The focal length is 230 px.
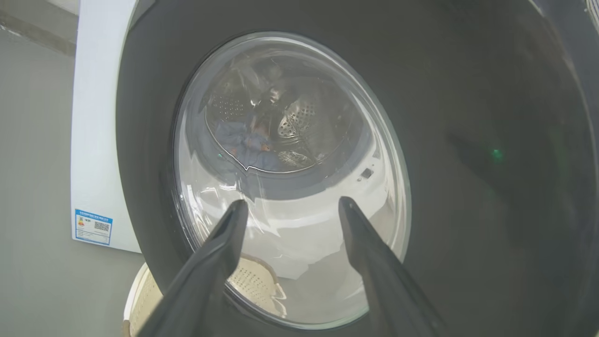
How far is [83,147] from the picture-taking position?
0.335 meters

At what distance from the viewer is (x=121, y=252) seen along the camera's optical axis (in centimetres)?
49.9

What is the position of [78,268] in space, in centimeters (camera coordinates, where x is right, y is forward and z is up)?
(-44.3, 43.6, -21.2)

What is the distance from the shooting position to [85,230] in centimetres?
43.8

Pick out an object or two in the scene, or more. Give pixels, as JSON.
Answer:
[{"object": "door glass", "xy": [290, 261]}]

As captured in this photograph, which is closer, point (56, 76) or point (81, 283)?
point (81, 283)

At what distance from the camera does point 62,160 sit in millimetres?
558

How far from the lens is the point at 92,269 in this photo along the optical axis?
0.450 meters

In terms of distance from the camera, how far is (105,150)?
344 mm

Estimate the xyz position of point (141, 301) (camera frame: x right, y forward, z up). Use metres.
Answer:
(-0.273, 0.385, -0.241)

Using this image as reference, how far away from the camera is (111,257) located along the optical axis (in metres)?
0.483

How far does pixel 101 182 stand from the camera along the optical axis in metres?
0.379

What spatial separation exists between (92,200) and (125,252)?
0.566ft

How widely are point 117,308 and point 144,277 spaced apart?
13.0 centimetres

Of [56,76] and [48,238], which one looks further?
[56,76]

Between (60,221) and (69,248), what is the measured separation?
6.9 cm

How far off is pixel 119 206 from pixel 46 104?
528 millimetres
